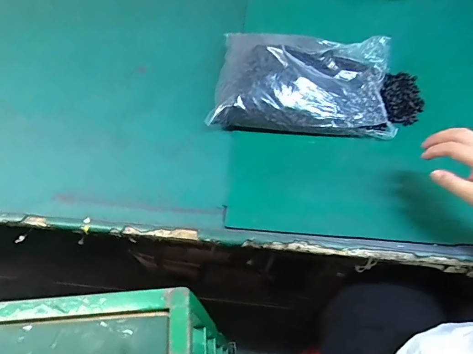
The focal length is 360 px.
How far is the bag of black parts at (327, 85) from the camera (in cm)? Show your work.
Edges: (214, 90), (423, 101)
True span ≈ 35.2 cm
Span in pixels = √((423 − 214)² + (101 − 90)²) = 209 px
Distance from the camera = focal length × true span / span in pixels = 360 × 35.2 / 209 = 60.6 cm
